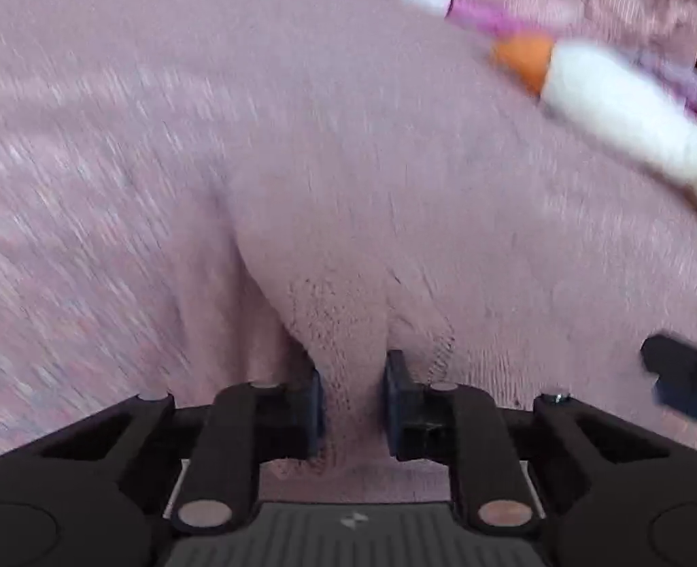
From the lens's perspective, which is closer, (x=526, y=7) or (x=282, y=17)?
(x=282, y=17)

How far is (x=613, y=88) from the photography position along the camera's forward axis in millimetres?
567

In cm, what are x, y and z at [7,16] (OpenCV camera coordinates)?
(-35.4, -26.4, 38.1)

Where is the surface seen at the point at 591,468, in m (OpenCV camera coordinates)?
(0.037, 0.029, 0.068)

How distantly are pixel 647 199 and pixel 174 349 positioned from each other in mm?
551

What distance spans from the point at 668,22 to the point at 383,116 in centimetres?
102.4

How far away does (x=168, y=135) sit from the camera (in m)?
0.321

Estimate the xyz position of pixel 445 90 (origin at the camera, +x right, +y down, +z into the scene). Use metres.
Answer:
(0.114, -0.224, 0.557)

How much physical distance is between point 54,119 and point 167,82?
11.1 centimetres

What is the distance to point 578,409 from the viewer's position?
0.090 metres

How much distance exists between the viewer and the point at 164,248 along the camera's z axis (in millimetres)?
254

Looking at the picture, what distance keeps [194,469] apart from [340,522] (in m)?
0.025

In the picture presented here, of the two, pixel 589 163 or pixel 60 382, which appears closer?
pixel 60 382

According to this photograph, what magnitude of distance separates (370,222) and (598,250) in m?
0.215

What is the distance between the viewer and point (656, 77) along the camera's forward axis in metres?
1.073

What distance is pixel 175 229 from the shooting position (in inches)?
10.42

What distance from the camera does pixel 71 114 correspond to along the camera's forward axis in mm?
299

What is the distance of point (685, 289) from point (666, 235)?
3.22 inches

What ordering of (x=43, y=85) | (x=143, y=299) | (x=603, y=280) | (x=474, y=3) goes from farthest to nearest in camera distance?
(x=474, y=3) → (x=603, y=280) → (x=43, y=85) → (x=143, y=299)

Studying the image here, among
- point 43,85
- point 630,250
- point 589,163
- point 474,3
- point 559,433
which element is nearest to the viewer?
point 559,433

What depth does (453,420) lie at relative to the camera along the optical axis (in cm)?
9.5

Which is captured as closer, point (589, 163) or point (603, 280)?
point (603, 280)

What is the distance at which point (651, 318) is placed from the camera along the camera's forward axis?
35.4 centimetres
